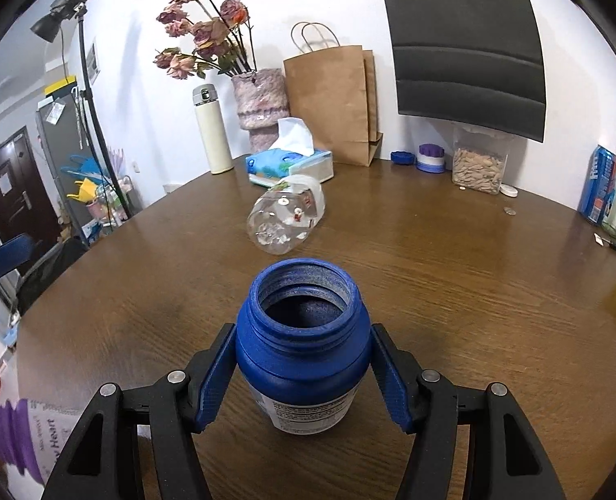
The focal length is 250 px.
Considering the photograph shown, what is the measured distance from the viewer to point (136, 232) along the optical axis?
1.310 feet

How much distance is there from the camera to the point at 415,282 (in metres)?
0.222

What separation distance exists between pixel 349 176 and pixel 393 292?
29.7 cm

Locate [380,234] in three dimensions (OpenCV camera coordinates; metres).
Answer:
(0.086, -0.019, 0.290)

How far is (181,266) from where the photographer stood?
28.7 centimetres

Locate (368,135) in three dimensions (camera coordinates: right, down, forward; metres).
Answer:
(0.122, -0.232, 0.459)

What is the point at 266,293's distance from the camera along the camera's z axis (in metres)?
0.102

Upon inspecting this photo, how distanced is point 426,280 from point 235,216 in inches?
11.16

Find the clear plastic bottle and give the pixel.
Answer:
(287,216)

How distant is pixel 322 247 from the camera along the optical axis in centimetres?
28.3

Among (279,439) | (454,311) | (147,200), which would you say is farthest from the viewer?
(147,200)

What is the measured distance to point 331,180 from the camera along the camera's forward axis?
0.442 m

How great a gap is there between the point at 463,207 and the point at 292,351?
358 mm

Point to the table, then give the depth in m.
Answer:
(470, 290), 0.201 m

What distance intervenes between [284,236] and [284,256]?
23 millimetres

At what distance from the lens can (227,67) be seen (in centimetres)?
46.0

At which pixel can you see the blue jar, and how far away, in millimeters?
(302,343), 77 millimeters

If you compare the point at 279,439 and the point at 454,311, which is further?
the point at 454,311

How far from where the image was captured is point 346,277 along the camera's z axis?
0.097 meters

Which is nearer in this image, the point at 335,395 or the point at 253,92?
the point at 335,395
